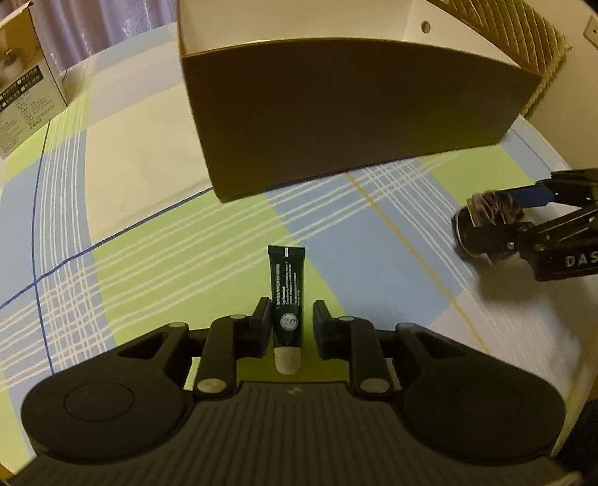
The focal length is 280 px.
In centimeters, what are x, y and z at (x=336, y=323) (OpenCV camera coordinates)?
(1.6, 3.3, 10.3)

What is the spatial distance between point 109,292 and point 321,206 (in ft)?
0.563

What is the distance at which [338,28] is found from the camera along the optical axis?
31.6 cm

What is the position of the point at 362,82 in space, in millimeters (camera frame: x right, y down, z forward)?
(41, -93, 144)

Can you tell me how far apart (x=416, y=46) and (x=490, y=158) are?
0.663 ft

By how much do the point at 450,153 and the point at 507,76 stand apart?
0.357 feet

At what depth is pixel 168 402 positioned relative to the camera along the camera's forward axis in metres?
0.050

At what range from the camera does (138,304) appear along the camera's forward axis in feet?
0.542

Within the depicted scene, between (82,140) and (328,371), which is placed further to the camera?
(82,140)

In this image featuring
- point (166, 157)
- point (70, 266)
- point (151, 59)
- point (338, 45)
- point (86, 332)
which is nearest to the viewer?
point (338, 45)

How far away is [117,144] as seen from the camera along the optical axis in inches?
9.08

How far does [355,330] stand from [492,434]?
0.202 feet

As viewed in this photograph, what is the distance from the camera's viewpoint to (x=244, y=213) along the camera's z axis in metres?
0.204

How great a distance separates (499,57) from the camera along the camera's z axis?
209 millimetres

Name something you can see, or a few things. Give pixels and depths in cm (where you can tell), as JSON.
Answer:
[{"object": "brown box", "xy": [336, 111], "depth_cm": 16.2}, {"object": "white product carton", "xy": [26, 86]}, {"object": "dark green tube", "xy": [286, 292], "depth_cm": 16.1}]

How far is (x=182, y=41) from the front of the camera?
112 millimetres

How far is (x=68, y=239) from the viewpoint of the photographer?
0.181 meters
